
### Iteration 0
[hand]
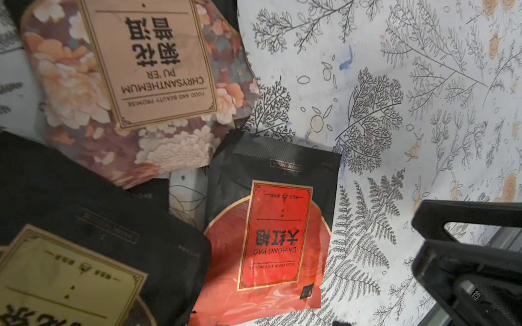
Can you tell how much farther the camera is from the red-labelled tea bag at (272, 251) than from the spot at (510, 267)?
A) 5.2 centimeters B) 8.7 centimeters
A)
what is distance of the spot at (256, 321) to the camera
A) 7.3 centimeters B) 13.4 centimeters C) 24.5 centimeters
B)
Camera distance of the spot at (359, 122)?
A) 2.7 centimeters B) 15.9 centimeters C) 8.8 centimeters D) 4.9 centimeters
B)

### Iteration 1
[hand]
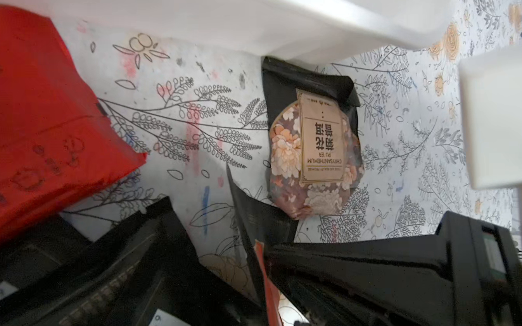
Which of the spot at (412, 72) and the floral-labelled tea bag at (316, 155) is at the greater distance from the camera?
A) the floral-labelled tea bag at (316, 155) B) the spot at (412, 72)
B)

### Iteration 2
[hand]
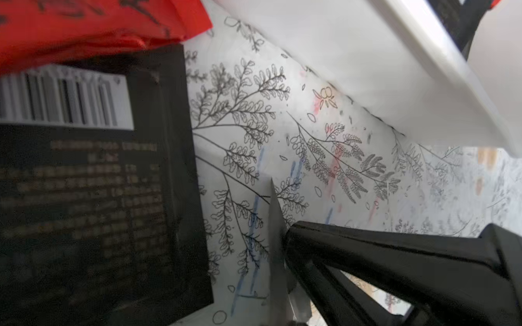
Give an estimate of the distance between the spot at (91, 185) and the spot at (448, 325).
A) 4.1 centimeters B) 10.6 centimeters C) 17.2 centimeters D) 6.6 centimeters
B)
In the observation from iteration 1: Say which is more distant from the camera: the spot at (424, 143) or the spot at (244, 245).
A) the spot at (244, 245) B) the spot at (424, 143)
B)

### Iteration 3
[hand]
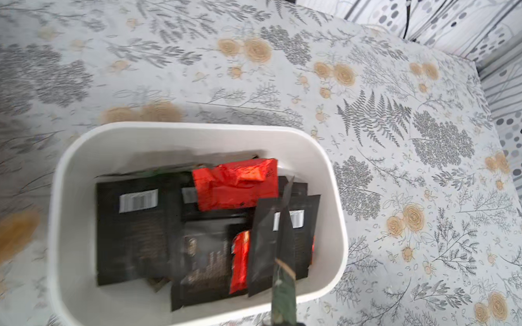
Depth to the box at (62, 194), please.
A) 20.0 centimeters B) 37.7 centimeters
A)
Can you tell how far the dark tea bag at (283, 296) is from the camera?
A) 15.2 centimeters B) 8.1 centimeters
B)
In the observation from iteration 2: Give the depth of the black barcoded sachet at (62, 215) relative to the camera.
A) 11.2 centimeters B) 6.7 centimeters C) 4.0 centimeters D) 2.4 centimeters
B)
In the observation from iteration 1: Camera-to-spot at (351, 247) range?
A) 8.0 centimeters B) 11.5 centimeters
B)
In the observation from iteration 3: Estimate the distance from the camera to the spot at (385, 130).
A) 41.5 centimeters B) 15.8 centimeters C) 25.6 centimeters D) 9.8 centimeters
A)
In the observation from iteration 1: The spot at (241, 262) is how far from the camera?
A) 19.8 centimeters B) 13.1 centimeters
B)
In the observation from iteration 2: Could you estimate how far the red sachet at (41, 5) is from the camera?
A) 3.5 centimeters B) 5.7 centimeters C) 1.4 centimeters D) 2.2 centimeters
B)
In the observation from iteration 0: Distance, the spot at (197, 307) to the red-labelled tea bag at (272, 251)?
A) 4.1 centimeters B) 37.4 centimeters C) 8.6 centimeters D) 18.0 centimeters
A)
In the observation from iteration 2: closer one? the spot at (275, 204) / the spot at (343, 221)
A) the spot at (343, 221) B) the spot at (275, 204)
B)
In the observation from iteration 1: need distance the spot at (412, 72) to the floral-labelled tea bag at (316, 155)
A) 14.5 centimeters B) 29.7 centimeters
A)
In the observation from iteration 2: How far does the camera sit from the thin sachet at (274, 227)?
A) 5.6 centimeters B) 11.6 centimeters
B)
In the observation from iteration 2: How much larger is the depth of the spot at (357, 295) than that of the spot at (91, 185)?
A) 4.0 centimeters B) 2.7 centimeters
A)
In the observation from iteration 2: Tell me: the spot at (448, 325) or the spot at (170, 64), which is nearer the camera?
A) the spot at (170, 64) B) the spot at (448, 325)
B)
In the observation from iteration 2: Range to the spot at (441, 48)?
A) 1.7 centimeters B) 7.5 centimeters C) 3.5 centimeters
B)
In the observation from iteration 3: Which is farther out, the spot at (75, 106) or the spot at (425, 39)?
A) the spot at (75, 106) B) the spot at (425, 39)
B)
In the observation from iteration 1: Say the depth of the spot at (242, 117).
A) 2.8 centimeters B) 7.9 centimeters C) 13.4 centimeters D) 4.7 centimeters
C)
